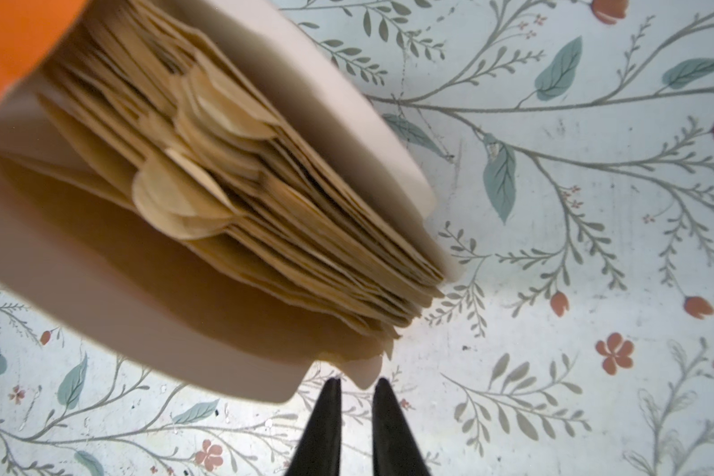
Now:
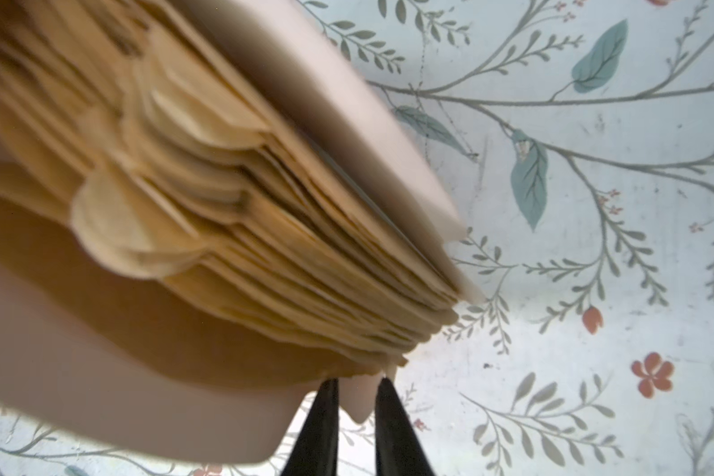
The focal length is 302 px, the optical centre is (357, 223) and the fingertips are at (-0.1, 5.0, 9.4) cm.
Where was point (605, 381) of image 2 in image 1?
[573, 360]
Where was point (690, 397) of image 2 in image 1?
[649, 373]
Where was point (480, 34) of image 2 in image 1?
[453, 50]
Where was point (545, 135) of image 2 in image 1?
[513, 138]
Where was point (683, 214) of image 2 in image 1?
[636, 207]
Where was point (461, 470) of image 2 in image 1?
[443, 446]
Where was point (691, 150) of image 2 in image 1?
[642, 150]
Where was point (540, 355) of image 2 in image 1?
[514, 337]
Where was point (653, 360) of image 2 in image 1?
[615, 340]
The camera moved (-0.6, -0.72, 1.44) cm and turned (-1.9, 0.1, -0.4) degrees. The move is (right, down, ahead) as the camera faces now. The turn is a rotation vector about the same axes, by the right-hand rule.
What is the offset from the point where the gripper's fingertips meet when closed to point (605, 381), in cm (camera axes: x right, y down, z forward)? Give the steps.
Match in image 1: (573, 360)
Lens distortion: small
Without the rotation = (573, 360) rotated by (1.9, -0.1, 0.4) degrees = (568, 349)
Disparity in x = 568 - 605 = -37 px
Pixels from centre = 568 - 357 = 211 px
Depth = (focal length * move right - pixels from centre * move ahead) / disparity = (302 * (-0.6) - 211 * 1.44) / (-37) = (-181.2 - 303.84) / (-37) = -485.04 / (-37) = 13.1 cm
Right of the camera ≈ 10.8 cm
Down from the camera ≈ 6.5 cm
Offset = (right, down, depth) - fingertips = (10.8, 6.5, 13.1) - (-0.1, 5.0, 9.4) = (10.9, 1.5, 3.7) cm
Between the fingers? no
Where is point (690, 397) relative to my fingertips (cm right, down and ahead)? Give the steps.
Match in image 1: (649, 373)
Lens distortion: small
Without the rotation = (649, 373) rotated by (1.9, -0.1, 0.4) degrees = (642, 362)
Disparity in x = 642 - 690 = -48 px
Pixels from centre = 642 - 357 = 285 px
Depth = (focal length * move right - pixels from centre * move ahead) / disparity = (302 * (-0.6) - 285 * 1.44) / (-48) = (-181.2 - 410.4) / (-48) = -591.6 / (-48) = 12.3 cm
Right of the camera ≈ 13.6 cm
Down from the camera ≈ 6.7 cm
Offset = (right, down, depth) - fingertips = (13.6, 6.7, 12.3) - (-0.1, 5.0, 9.4) = (13.7, 1.7, 2.9) cm
Between the fingers? no
